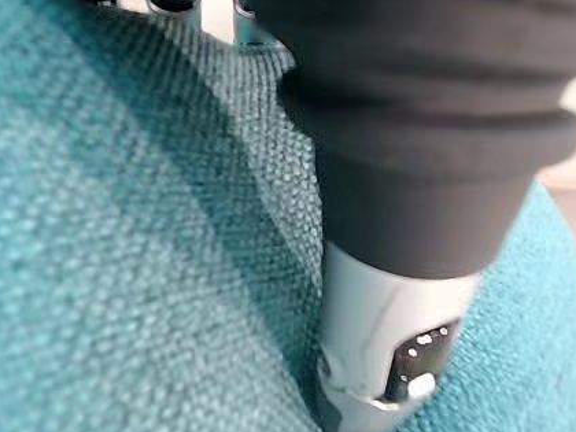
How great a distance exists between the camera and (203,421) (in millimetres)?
75

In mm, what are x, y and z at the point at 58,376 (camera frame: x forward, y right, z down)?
(60, -35, 24)

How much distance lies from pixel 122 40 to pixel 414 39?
6.4 cm

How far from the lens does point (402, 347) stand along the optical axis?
0.076 m

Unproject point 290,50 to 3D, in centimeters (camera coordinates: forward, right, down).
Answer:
(6.2, 0.0, -2.5)

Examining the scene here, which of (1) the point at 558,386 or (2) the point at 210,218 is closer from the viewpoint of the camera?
(2) the point at 210,218

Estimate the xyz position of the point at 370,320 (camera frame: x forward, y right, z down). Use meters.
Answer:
(0.075, 0.014, 0.018)

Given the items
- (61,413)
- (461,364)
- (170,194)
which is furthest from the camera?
(461,364)

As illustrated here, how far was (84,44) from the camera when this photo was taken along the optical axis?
81 mm

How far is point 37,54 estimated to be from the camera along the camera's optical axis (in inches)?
2.94

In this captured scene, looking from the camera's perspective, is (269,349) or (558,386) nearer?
(269,349)

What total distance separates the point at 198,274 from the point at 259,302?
15mm

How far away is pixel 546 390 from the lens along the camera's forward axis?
0.391ft

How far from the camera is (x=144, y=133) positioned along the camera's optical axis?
8.4cm

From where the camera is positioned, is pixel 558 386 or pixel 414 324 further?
pixel 558 386

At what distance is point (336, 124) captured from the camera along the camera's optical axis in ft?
0.197

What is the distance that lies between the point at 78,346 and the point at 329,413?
51 mm

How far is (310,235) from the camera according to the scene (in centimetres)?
9.8

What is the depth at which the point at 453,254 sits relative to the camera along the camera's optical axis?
6.8cm

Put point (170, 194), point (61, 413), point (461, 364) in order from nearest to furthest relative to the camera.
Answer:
point (61, 413), point (170, 194), point (461, 364)

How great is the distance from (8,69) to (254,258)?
60 millimetres

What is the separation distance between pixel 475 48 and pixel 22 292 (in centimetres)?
7.3

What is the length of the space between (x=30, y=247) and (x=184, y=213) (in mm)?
29
